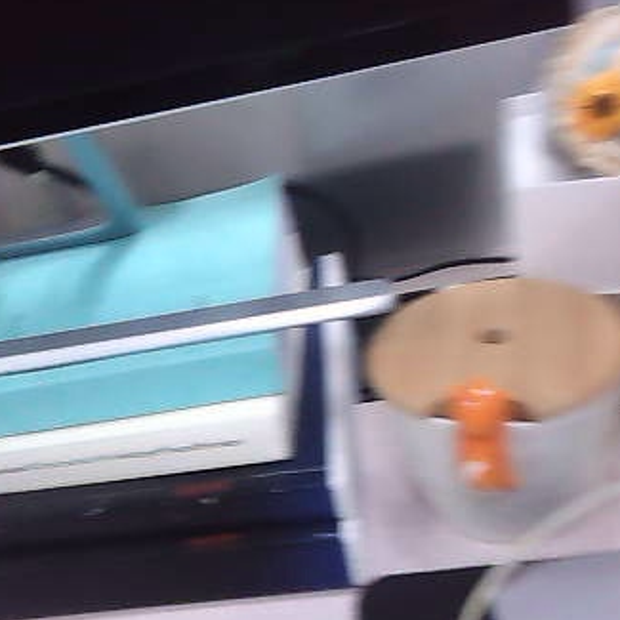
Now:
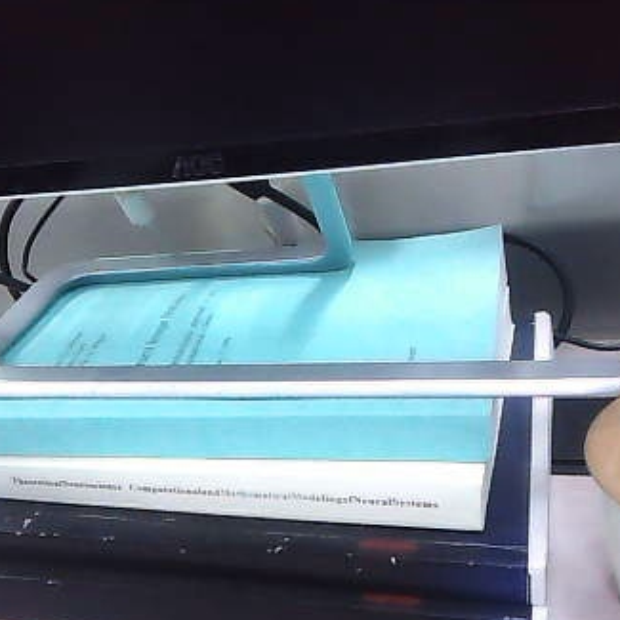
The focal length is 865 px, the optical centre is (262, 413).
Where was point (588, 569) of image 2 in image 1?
[395, 481]
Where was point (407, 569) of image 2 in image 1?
[222, 508]
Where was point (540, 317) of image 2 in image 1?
[330, 258]
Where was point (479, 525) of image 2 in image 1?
[283, 454]
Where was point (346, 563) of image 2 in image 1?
[164, 513]
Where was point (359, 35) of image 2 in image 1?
out of view
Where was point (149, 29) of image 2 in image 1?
out of view
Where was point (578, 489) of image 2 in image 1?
[379, 412]
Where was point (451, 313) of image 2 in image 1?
[234, 260]
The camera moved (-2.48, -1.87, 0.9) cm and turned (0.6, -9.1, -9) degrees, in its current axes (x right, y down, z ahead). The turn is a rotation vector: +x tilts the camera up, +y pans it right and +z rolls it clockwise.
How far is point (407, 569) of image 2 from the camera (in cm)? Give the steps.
In image 1: (222, 508)
Lens distortion: small
Without the rotation = (222, 508) rotated by (-0.6, 9.1, 9) degrees = (344, 521)
Shift in x = 344 − 407 = -63 px
Pixels from centre = 344 − 262 = 82 px
Depth = (focal length × move right − pixels from centre × move ahead) ÷ shift = (865 × (-2.48) − 82 × 0.9) ÷ (-63) = (-2145.2 − 73.8) ÷ (-63) = -2219 ÷ (-63) = 35.2 cm
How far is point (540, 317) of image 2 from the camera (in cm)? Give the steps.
In image 1: (330, 258)
Lens distortion: small
Without the rotation = (330, 258) rotated by (-0.6, 9.1, 9) degrees = (494, 287)
Shift in x = 494 − 540 = -46 px
Pixels from centre = 494 − 262 = 232 px
Depth = (focal length × move right − pixels from centre × move ahead) ÷ shift = (865 × (-2.48) − 232 × 0.9) ÷ (-46) = (-2145.2 − 208.8) ÷ (-46) = -2354 ÷ (-46) = 51.2 cm
